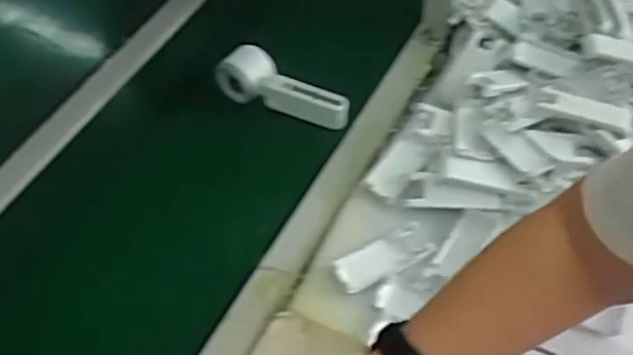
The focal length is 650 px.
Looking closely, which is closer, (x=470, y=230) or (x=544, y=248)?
(x=544, y=248)

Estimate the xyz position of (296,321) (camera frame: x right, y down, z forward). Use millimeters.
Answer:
(-20, 142, 643)

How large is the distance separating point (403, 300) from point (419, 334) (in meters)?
0.187

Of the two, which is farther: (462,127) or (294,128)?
(294,128)

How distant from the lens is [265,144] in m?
0.822

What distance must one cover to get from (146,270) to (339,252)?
0.647 ft

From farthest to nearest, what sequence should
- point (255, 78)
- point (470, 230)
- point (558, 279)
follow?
point (255, 78) → point (470, 230) → point (558, 279)

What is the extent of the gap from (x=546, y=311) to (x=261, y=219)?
1.127 ft

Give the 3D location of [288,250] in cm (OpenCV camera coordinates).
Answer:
(-3.1, 7.9, 70.3)

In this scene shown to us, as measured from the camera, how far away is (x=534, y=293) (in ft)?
1.483

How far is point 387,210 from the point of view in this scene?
0.706 meters

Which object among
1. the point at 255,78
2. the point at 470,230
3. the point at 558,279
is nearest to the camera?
the point at 558,279

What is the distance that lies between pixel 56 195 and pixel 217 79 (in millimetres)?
251

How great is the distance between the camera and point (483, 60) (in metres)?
0.786

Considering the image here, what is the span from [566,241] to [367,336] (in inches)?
9.89

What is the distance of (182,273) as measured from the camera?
662 mm

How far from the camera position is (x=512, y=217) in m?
0.684

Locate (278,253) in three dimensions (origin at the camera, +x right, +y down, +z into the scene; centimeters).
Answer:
(-4.0, 8.2, 69.8)

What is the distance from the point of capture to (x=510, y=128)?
70.6 centimetres

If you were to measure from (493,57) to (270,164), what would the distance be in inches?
11.78

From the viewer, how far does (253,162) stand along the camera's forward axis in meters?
0.819

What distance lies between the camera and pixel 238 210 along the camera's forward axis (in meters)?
0.715

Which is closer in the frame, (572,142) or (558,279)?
(558,279)
